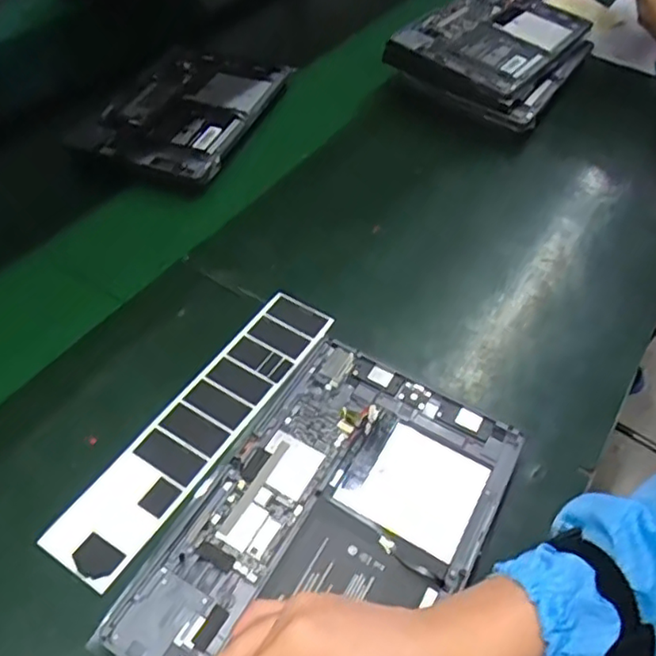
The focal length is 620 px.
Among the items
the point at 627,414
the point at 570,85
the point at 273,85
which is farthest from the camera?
the point at 627,414

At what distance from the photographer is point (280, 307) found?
537 millimetres

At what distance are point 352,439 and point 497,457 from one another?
0.101 meters

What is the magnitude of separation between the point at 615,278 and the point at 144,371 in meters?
0.466

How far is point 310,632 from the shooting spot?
285 mm

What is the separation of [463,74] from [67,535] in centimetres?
59.6

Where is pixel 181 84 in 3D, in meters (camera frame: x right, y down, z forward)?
(-0.177, -0.293, 0.750)

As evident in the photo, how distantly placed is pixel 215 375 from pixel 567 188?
0.440 meters

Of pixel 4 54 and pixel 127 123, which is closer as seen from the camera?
pixel 127 123

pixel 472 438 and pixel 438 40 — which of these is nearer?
pixel 472 438

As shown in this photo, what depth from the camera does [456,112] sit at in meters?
0.702

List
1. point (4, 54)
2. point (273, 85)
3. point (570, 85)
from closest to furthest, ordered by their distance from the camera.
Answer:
point (273, 85) → point (570, 85) → point (4, 54)

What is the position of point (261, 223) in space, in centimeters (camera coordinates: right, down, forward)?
(-7.2, -11.2, 66.7)

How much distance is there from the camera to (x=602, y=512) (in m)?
0.363

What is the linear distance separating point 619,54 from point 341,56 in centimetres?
38.5

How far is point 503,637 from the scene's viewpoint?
12.00 inches

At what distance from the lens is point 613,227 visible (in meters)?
0.648

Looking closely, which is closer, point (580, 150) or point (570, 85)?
point (580, 150)

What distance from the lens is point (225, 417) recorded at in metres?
0.465

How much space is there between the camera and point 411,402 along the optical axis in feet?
1.503

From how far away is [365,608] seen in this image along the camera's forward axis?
0.310 meters

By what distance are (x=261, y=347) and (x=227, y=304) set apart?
5.5 cm

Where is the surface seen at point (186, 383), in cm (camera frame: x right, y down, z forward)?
(-10.9, 4.3, 48.2)
